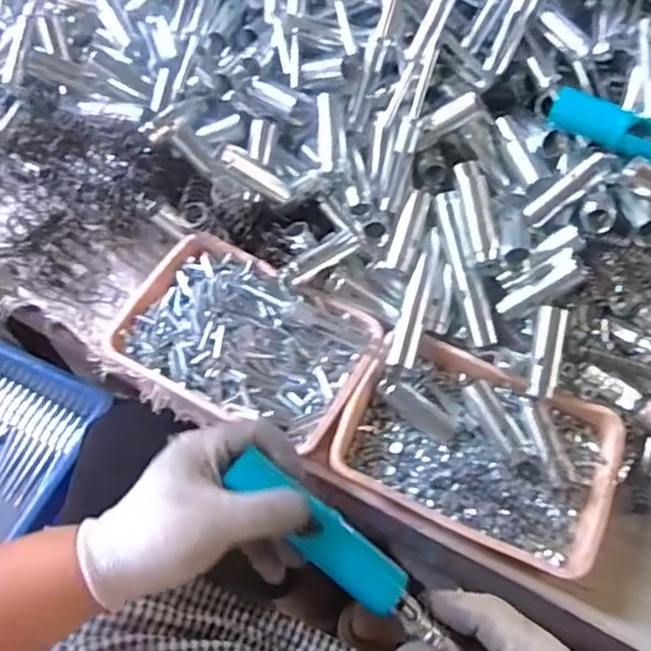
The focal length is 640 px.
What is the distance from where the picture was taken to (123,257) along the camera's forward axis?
2.026 feet

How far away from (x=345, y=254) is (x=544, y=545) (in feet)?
0.917

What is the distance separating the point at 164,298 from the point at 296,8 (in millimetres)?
276

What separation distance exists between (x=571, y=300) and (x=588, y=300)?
0.013 metres

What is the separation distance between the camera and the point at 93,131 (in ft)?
1.927

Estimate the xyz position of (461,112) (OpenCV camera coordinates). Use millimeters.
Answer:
(111, -173, 525)

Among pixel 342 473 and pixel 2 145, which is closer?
pixel 342 473

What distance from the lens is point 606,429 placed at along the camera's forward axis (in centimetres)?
50.7

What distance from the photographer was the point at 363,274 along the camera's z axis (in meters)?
0.571

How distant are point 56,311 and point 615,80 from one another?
1.739 feet

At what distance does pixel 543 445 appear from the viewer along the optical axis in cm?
49.5

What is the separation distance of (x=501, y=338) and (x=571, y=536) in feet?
0.524

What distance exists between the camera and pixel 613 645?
0.475 metres

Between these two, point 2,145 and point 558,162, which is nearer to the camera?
point 558,162

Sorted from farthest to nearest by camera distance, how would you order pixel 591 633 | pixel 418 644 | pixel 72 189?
pixel 72 189, pixel 591 633, pixel 418 644

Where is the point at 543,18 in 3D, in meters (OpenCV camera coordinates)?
(0.175, -0.247, 0.518)

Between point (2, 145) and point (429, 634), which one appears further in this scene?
point (2, 145)

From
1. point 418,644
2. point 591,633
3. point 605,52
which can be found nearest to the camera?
point 418,644

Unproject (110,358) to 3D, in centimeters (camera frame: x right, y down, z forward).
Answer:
(-18.3, 2.8, 54.9)

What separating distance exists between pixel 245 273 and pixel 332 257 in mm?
77

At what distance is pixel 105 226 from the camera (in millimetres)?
609

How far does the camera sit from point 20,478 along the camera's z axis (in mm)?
833

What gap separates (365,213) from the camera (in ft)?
1.767
